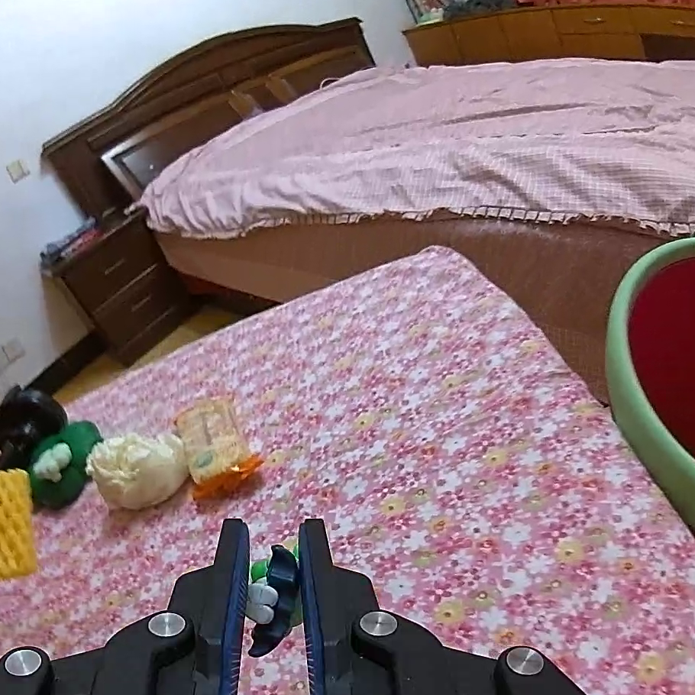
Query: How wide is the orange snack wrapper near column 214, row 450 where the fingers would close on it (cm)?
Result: 4.2
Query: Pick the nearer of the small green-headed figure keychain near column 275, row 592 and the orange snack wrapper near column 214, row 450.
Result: small green-headed figure keychain
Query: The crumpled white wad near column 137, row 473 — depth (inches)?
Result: 11.8
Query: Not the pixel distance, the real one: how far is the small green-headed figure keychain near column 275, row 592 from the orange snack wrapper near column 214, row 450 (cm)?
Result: 20.2
